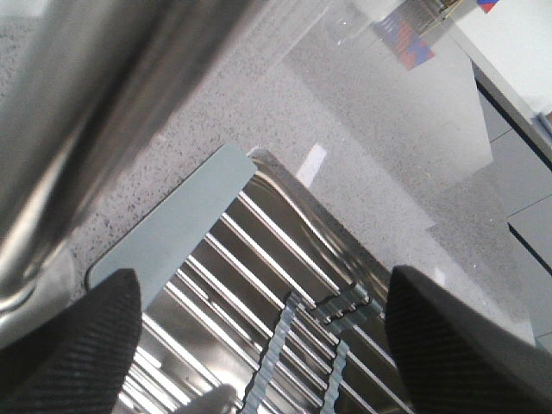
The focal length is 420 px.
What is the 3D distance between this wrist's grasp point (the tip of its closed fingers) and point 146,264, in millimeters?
146

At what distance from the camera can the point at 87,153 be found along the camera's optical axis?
7.8 cm

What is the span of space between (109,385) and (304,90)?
50.2 cm

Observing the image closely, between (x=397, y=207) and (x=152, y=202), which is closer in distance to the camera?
(x=152, y=202)

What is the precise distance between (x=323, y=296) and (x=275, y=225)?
8.3 cm

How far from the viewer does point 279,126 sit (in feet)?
1.509

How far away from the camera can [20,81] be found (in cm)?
7.4

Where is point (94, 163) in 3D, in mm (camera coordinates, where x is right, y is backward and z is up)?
(-32, -81, 5)

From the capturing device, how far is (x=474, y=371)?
0.243 feet

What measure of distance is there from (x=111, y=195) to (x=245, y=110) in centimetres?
20.0

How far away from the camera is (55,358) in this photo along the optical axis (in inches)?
2.80

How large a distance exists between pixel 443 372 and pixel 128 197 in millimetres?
231

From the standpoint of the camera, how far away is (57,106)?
70mm

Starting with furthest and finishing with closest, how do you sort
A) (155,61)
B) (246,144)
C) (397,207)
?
1. (397,207)
2. (246,144)
3. (155,61)

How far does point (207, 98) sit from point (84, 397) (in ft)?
1.128

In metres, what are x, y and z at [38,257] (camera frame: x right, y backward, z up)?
(-0.055, -0.103, -0.016)

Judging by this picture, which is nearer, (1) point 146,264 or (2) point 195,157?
(1) point 146,264

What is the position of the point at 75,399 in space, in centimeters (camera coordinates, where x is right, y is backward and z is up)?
(-3.4, -7.7, -3.8)

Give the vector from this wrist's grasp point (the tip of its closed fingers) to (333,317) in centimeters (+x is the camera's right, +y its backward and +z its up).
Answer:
(6.5, -27.8, -9.1)

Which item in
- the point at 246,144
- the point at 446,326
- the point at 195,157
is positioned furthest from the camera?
the point at 246,144

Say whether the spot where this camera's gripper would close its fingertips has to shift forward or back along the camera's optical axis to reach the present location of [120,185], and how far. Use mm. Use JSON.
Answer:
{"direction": "forward", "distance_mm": 154}

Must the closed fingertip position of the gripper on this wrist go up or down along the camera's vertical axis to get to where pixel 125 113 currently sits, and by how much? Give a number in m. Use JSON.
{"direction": "up", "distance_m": 0.043}

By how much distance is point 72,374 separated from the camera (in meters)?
0.075

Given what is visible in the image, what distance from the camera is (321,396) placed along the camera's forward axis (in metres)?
0.357

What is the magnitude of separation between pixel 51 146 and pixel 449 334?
0.274ft

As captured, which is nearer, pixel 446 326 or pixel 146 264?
pixel 446 326

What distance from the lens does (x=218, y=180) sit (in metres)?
0.330
